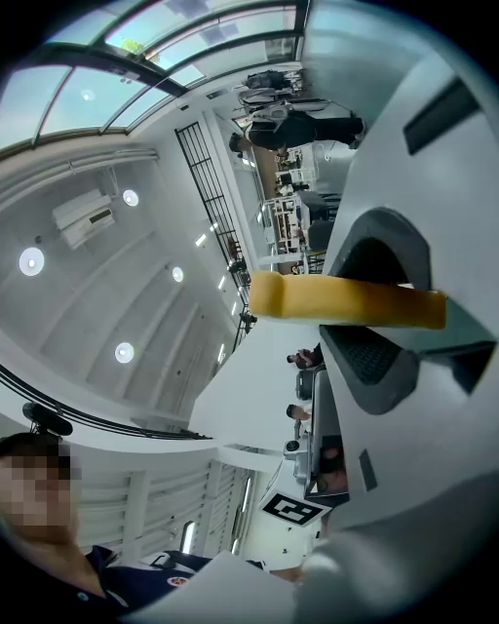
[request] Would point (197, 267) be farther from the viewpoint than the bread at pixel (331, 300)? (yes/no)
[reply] Yes
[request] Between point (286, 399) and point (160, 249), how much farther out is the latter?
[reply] Approximately 2.2 metres
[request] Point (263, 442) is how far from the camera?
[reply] Approximately 2.3 metres
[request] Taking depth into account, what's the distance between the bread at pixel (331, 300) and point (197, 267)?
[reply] Approximately 6.4 metres
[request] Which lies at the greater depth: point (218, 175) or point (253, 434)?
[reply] Point (218, 175)
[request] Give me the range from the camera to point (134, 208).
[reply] Approximately 3.4 metres
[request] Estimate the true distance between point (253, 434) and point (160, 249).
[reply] Approximately 6.4 metres
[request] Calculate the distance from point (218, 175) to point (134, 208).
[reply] Approximately 2.9 metres
